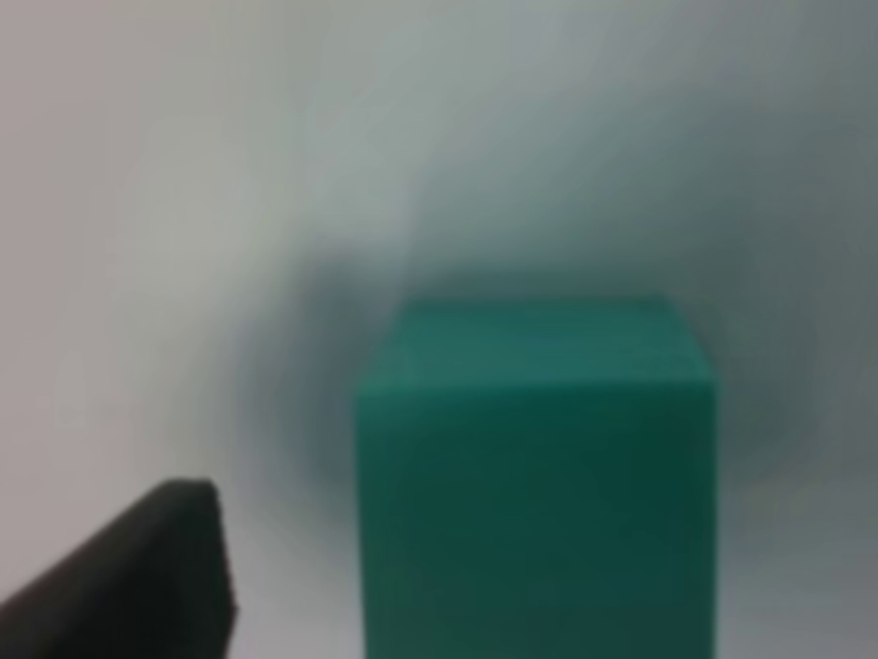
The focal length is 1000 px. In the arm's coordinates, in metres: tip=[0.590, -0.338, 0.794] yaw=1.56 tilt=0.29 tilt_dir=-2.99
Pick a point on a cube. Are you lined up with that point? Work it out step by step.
Cube: at (536, 479)
Going straight down, the gripper lands at: (550, 515)
Offset right in the image ≈ -0.001 m
Offset up in the image ≈ 0.008 m
Image right, in the arm's axes = (cos(yaw), sin(yaw)) = (cos(1.56), sin(1.56)) = (0.011, 1.000)
Image up, in the arm's axes = (-sin(yaw), cos(yaw)) = (-1.000, 0.011)
Move = offset right × image right + offset up × image up = -0.001 × (0.011, 1.000) + 0.008 × (-1.000, 0.011) = (-0.008, -0.001) m
Goal = tip + move = (0.590, -0.338) + (-0.008, -0.001) = (0.582, -0.339) m
Distance to move = √((-0.008)² + (-0.001)²) = 0.008 m
Lined up (within 0.02 m)? 0.008 < 0.02, so yes
